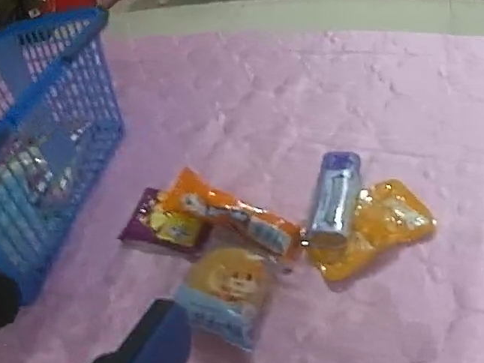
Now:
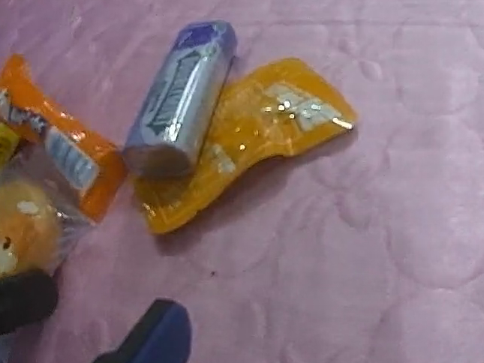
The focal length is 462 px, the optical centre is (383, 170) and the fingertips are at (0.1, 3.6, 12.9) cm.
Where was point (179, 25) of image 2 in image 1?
[317, 144]
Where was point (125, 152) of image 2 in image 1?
[309, 233]
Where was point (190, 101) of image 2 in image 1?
[344, 207]
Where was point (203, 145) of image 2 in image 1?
[351, 232]
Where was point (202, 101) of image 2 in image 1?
[349, 206]
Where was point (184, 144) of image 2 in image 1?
[345, 232]
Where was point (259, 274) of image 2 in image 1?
[386, 303]
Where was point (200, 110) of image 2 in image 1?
[349, 212]
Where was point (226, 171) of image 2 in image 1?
[367, 249]
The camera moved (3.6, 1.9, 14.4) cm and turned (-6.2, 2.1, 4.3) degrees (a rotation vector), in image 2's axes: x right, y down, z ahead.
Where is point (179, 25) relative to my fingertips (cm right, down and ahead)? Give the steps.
Match in image 1: (317, 144)
Lens distortion: too large to triangulate
Depth by eye ≈ 22.4 cm
Right of the camera ≈ -11.1 cm
Down from the camera ≈ -7.9 cm
From the fingertips = (right, down, depth) - fingertips = (-11.1, -7.9, 22.4) - (0.1, 3.6, 12.9) = (-11.2, -11.5, 9.5) cm
Would the fingertips close on that exact spot? no
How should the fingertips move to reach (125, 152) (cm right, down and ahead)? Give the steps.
Match in image 1: (309, 233)
Lens distortion: too large to triangulate
Depth by eye ≈ 14.6 cm
Right of the camera ≈ -9.2 cm
Down from the camera ≈ -0.7 cm
From the fingertips = (right, down, depth) - fingertips = (-9.2, -0.7, 14.6) - (0.1, 3.6, 12.9) = (-9.3, -4.3, 1.7) cm
Would the fingertips close on that exact spot? no
